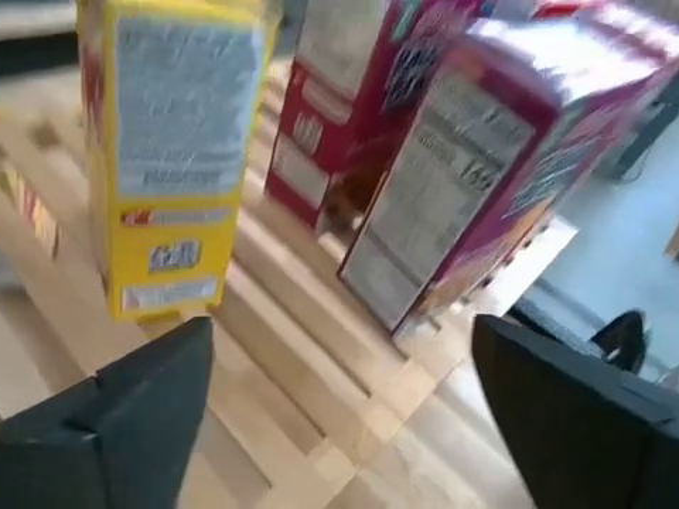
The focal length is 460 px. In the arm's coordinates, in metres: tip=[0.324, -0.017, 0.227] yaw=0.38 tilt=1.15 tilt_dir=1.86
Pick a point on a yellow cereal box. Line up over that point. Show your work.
Yellow cereal box: pixel (174, 51)
Going straight down, the gripper lands at: (293, 453)
Offset right in the picture: about -0.050 m
Offset up in the picture: about 0.048 m
Picture right, in the arm's axes = (cos(yaw), sin(yaw)) = (cos(0.38), sin(0.38)) = (0.929, 0.371)
Picture up, in the arm's axes = (-sin(yaw), cos(yaw)) = (-0.371, 0.929)
Move = offset right * picture right + offset up * picture up = -0.050 * (0.929, 0.371) + 0.048 * (-0.371, 0.929) = (-0.064, 0.026) m
New position = tip + move = (0.324, -0.017) + (-0.064, 0.026) = (0.260, 0.009) m
Distance to move = sqrt((-0.064)^2 + 0.026^2) = 0.069 m
Lined up before the move (within 0.02 m)? 0.069 >= 0.02, so no
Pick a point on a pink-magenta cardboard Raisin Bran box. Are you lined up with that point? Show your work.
Pink-magenta cardboard Raisin Bran box: pixel (372, 41)
Going straight down, the gripper lands at: (293, 453)
Offset right in the picture: about 0.008 m
Offset up in the picture: about 0.104 m
Picture right, in the arm's axes = (cos(yaw), sin(yaw)) = (cos(0.38), sin(0.38)) = (0.929, 0.371)
Picture up, in the arm's axes = (-sin(yaw), cos(yaw)) = (-0.371, 0.929)
Move = offset right * picture right + offset up * picture up = 0.008 * (0.929, 0.371) + 0.104 * (-0.371, 0.929) = (-0.031, 0.100) m
New position = tip + move = (0.324, -0.017) + (-0.031, 0.100) = (0.293, 0.083) m
Distance to move = sqrt((-0.031)^2 + 0.100^2) = 0.105 m
Lined up (within 0.02 m)? 0.105 >= 0.02, so no
